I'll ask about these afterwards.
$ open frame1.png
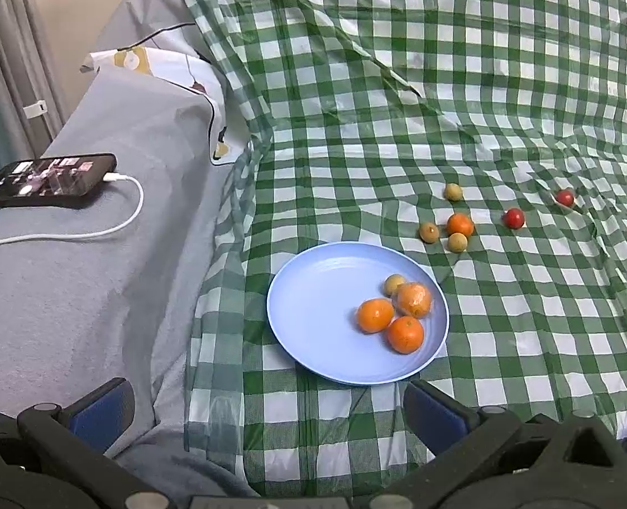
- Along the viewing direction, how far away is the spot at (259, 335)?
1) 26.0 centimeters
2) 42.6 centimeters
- 2
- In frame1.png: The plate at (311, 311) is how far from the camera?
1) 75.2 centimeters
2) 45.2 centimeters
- 2
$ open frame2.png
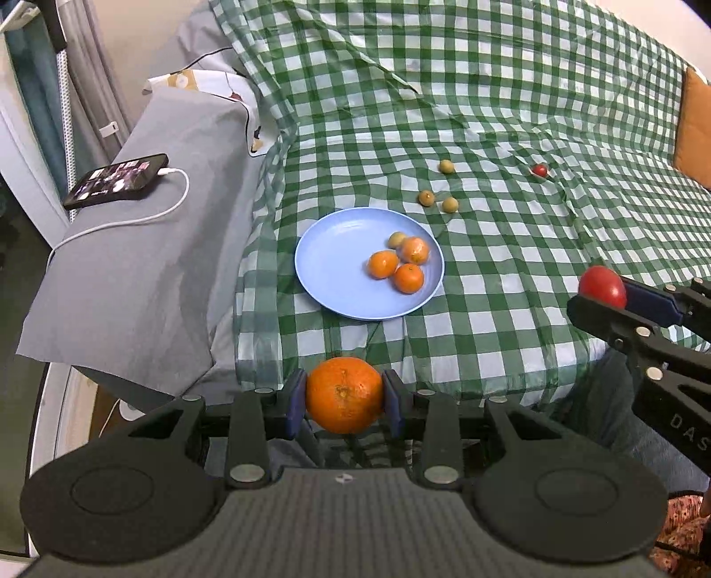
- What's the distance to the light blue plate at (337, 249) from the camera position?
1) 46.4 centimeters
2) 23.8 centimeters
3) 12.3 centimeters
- 1
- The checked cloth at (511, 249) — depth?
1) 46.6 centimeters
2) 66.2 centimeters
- 1
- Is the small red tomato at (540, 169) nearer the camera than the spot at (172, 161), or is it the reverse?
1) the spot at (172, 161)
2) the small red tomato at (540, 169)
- 1
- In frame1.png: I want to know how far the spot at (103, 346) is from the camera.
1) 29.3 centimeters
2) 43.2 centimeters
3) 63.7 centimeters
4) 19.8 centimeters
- 1
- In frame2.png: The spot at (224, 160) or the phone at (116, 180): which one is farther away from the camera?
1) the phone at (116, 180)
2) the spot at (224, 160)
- 2
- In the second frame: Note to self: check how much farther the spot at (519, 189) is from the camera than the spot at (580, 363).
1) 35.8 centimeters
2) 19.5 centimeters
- 2
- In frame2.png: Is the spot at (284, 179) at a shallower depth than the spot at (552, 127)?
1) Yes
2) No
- 1
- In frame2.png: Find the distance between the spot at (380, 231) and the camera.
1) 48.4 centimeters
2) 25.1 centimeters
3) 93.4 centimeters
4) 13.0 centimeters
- 1
